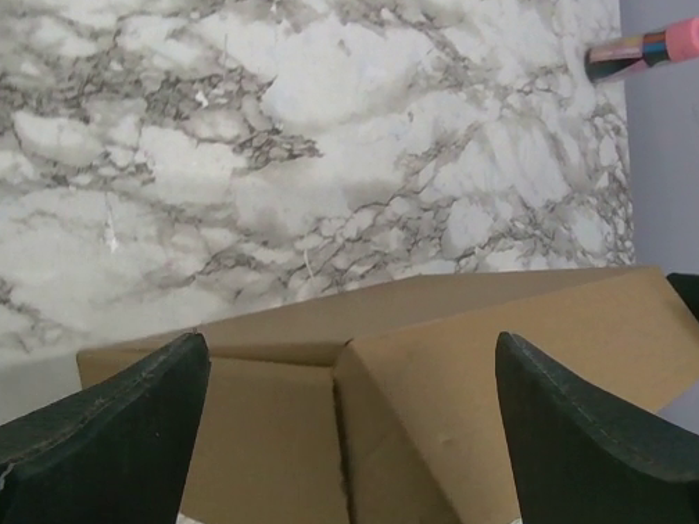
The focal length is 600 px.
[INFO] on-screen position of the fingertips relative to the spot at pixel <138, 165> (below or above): below
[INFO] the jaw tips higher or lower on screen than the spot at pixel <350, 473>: higher
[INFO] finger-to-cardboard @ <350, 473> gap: 4.1 centimetres
